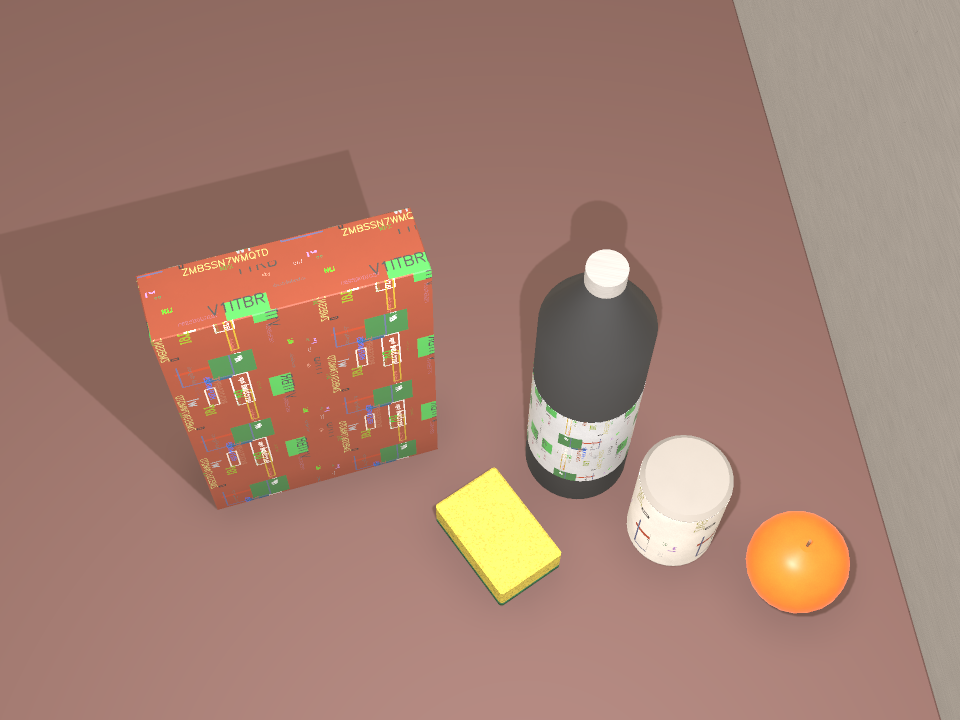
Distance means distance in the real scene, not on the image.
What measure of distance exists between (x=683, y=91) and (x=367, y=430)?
510 millimetres

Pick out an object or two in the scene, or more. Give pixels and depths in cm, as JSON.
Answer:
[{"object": "box", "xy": [300, 355], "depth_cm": 105.3}, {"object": "bottle", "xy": [588, 377], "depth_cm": 104.9}]

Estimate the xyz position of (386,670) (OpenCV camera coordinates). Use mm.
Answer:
(-76, 251, 1183)

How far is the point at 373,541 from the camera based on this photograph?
123.3cm

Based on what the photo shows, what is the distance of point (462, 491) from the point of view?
1.220 m

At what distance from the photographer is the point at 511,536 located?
120.2 cm

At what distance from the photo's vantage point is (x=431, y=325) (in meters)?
1.073

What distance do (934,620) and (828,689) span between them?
0.681 metres

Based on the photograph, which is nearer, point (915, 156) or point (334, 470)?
point (334, 470)

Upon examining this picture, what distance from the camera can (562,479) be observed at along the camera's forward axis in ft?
4.006

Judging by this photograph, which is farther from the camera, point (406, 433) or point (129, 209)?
point (129, 209)

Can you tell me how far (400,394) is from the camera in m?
1.157

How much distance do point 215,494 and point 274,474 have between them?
2.04 inches

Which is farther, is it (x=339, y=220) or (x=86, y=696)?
(x=339, y=220)

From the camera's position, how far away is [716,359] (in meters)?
1.317

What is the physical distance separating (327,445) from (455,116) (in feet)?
1.328

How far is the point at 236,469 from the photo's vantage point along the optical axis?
1186mm

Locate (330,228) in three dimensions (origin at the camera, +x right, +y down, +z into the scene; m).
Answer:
(-0.104, -0.092, 1.017)
